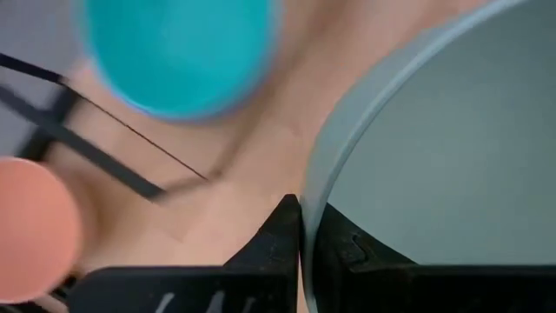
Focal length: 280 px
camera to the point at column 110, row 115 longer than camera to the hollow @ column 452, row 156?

Yes.

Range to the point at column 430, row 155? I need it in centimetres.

12.7cm or so.

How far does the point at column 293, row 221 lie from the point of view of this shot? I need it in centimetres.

Close to 7.9cm.

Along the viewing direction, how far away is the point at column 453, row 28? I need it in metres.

Approximately 0.067m.

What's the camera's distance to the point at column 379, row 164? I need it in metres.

The depth is 0.123m.

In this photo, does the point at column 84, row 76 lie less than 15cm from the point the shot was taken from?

No.

